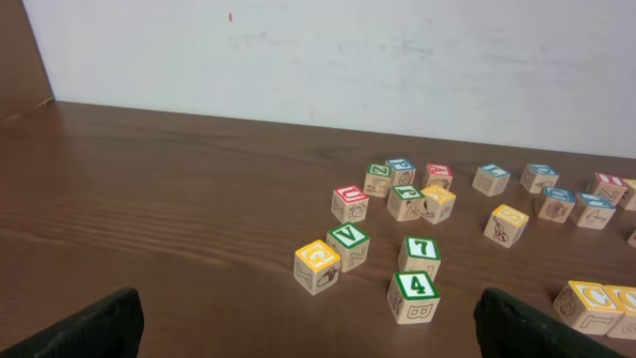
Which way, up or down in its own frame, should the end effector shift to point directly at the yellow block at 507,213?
down
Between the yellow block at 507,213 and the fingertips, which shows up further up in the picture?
the yellow block at 507,213
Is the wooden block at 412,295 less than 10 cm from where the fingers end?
no
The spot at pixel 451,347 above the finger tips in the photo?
no
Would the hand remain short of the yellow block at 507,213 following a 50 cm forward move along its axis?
no
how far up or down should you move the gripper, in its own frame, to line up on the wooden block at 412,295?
12.5 cm down
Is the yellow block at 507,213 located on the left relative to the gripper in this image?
no
